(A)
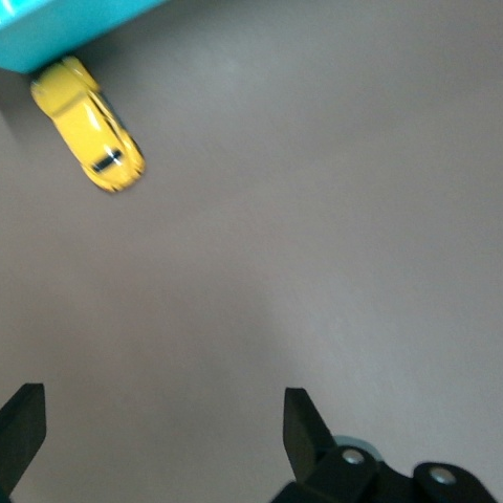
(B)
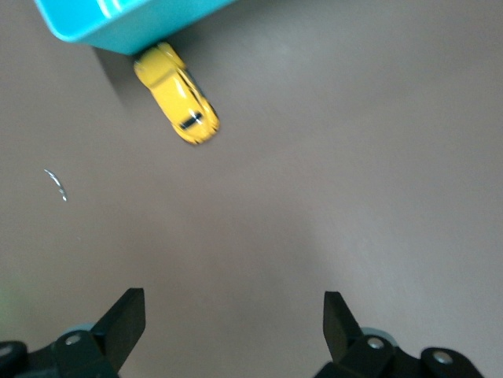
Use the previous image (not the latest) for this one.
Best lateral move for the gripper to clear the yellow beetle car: right.
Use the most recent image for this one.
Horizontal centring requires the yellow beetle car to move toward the right.
